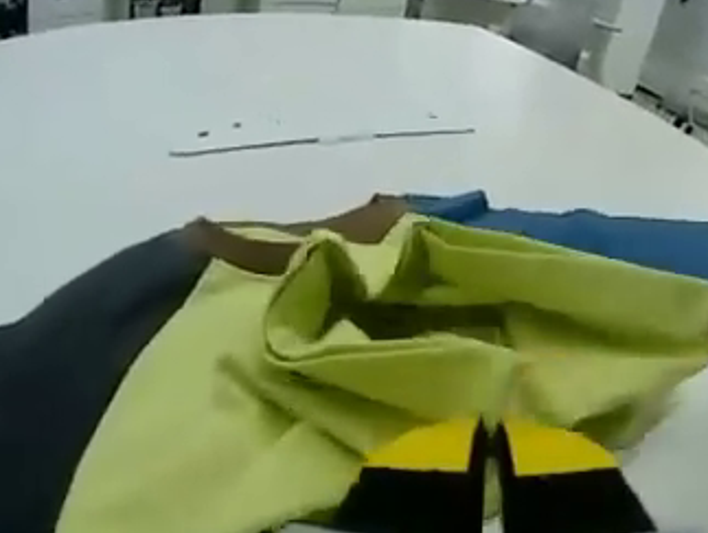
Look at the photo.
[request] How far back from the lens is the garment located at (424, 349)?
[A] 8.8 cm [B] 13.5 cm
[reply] [B]
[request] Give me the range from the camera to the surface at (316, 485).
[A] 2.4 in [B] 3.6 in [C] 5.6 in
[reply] [C]
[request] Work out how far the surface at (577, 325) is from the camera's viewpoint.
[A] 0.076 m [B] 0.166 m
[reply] [B]
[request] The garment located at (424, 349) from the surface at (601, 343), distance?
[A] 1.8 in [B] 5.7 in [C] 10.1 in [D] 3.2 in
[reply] [D]
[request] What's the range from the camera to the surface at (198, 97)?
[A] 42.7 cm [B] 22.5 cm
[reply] [A]
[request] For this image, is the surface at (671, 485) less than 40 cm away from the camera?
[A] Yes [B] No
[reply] [A]
